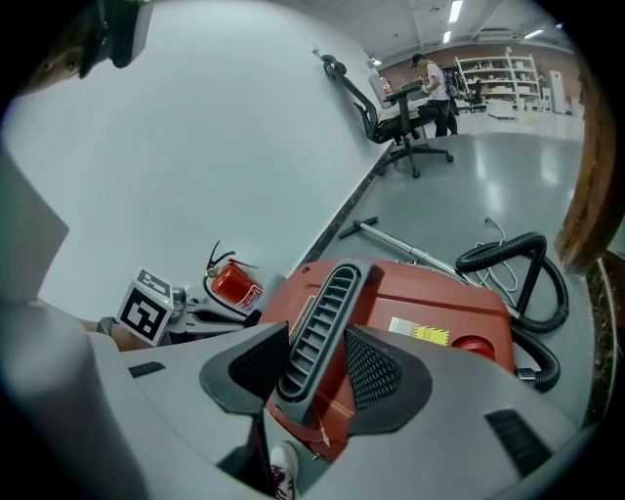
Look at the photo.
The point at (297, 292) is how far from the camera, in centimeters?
Around 17 cm.
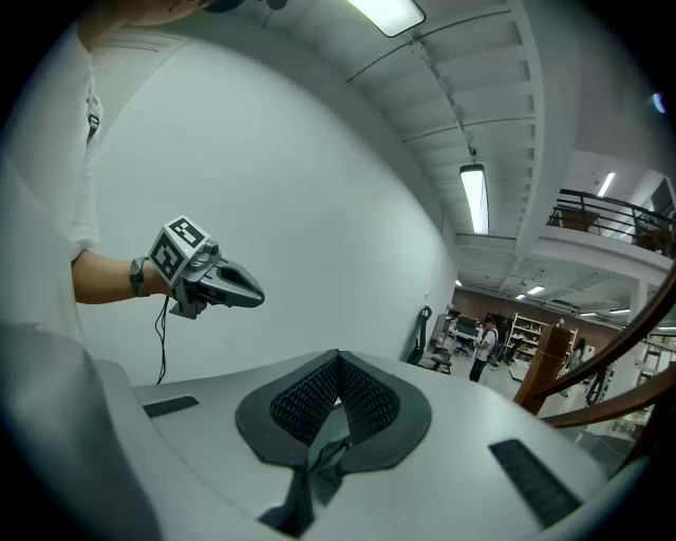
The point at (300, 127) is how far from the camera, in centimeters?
Around 62 cm.
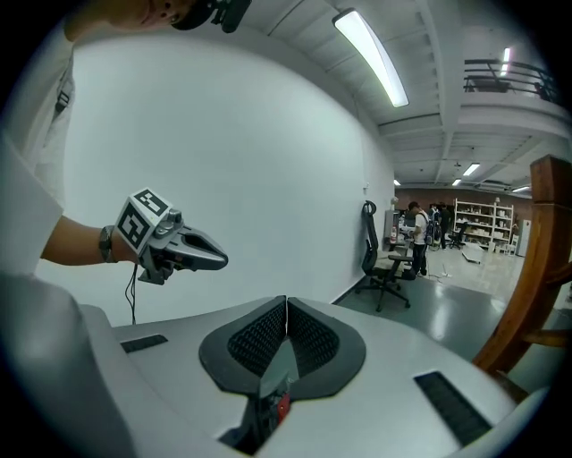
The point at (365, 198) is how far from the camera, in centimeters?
Around 146 cm.
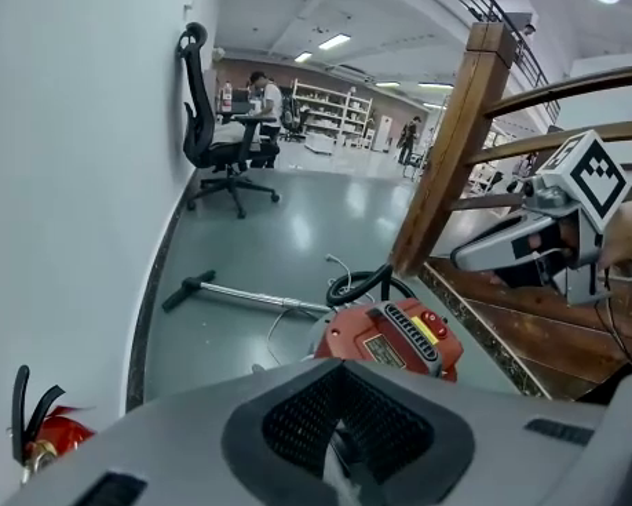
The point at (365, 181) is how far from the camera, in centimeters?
Around 274 cm.
